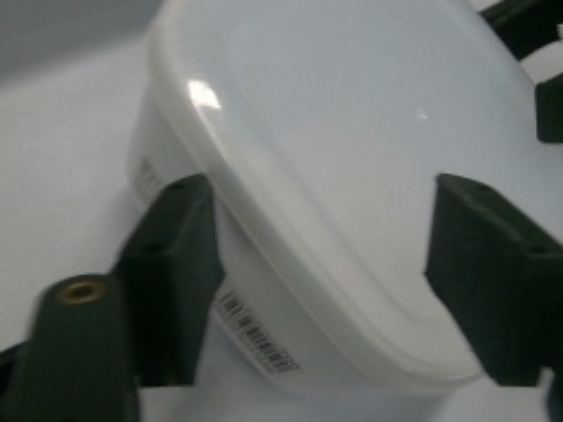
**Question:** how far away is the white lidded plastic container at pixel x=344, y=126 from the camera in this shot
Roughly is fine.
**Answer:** 13 centimeters

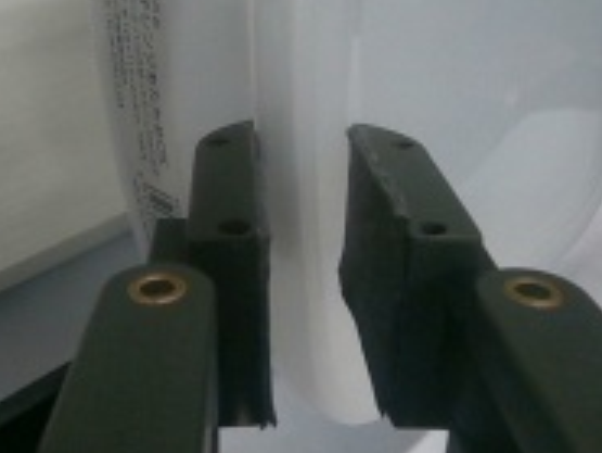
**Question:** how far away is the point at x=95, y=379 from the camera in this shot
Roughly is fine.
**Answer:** 6 centimeters

